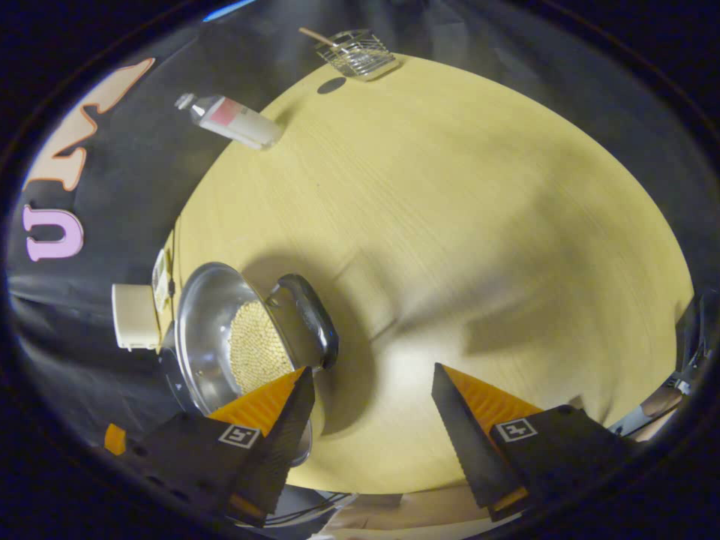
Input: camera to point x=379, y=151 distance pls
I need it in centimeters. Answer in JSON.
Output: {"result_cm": 23.3}
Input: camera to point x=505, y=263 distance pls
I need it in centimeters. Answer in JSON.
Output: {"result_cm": 16.4}
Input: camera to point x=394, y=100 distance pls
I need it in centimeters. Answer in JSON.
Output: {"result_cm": 23.6}
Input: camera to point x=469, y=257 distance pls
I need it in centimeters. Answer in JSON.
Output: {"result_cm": 17.8}
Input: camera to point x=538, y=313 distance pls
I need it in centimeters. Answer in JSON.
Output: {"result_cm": 14.4}
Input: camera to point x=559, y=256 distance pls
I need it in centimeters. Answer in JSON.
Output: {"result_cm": 14.1}
